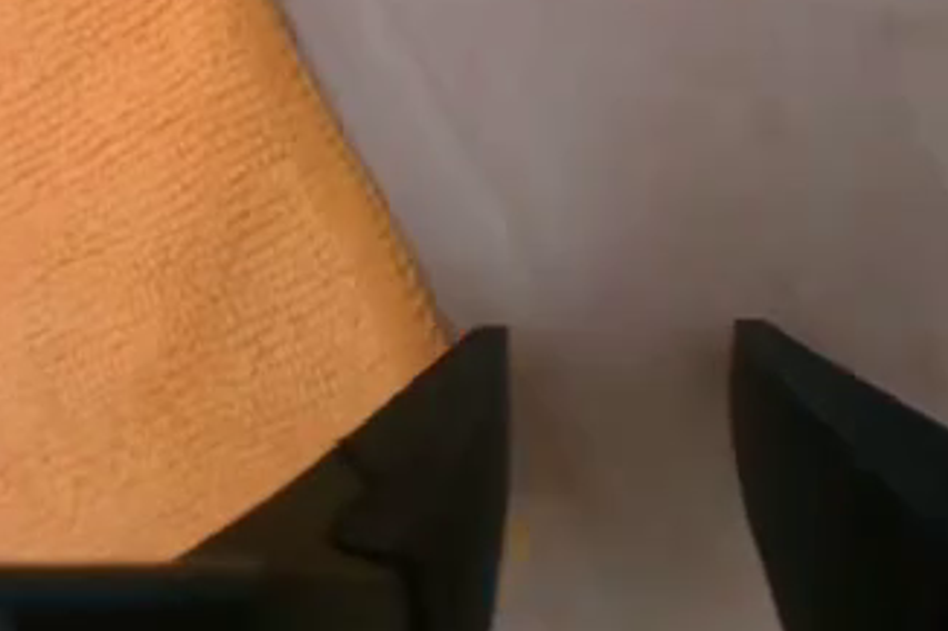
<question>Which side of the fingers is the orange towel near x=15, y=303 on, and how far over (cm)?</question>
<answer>My estimate is 7.9 cm to the left.</answer>
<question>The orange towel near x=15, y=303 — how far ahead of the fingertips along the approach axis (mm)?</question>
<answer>It's 15 mm.</answer>
